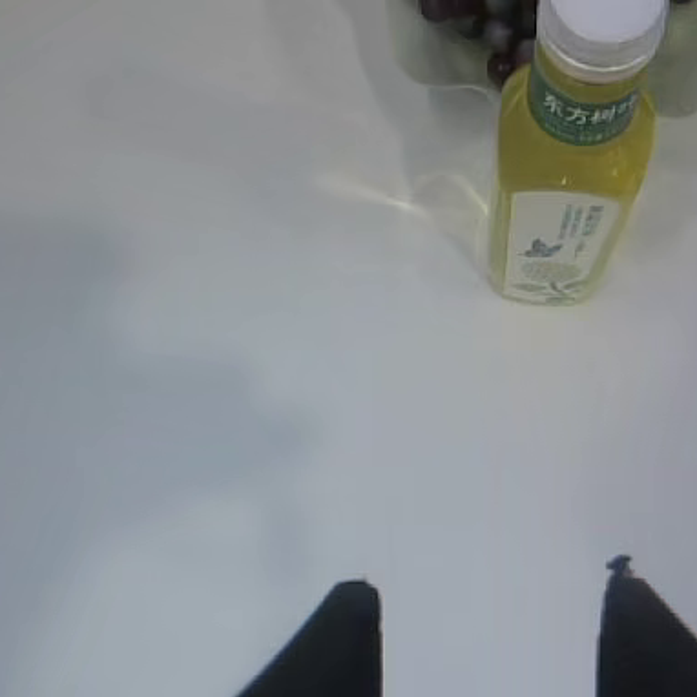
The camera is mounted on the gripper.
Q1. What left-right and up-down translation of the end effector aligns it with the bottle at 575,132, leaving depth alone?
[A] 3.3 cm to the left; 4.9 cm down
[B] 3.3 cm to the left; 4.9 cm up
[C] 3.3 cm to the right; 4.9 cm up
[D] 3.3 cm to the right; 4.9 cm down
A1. [C] 3.3 cm to the right; 4.9 cm up

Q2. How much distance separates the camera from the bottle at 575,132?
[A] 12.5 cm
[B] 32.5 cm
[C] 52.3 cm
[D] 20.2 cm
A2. [B] 32.5 cm

